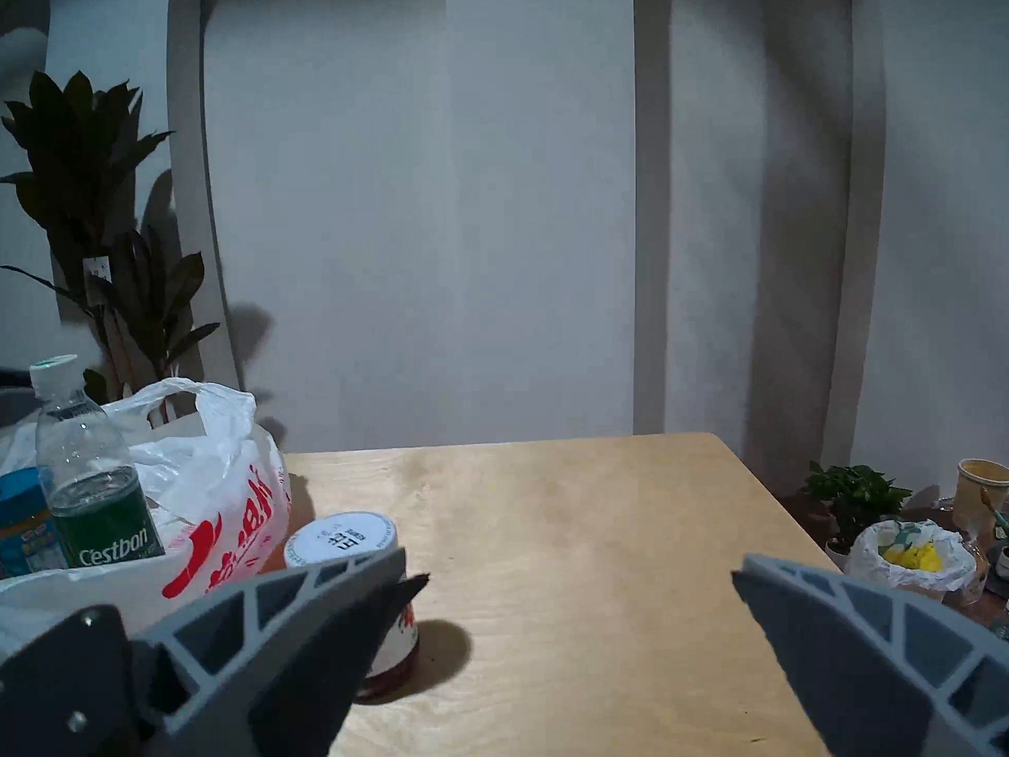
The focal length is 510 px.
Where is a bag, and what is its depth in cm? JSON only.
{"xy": [956, 571], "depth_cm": 107.4}
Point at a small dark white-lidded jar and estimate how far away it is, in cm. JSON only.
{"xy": [341, 535], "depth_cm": 25.1}
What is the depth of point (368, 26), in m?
1.323
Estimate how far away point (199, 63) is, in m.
1.267
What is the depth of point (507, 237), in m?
1.393
